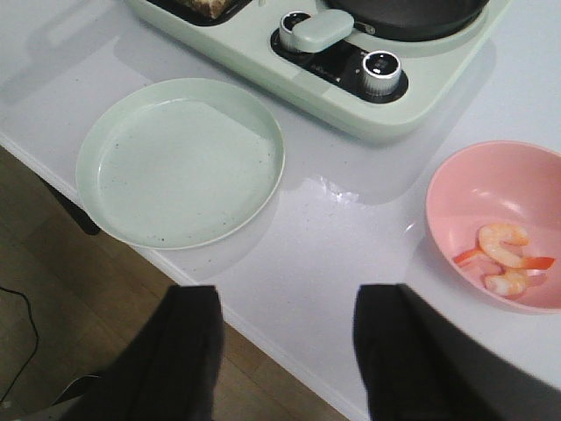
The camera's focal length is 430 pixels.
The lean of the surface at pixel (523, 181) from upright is 30°.
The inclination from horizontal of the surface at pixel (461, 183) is 59°.
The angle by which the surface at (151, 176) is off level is 1°.
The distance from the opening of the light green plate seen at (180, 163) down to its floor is 1.6 centimetres.
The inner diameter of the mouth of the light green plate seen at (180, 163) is 17.5 centimetres.
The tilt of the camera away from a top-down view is 28°.
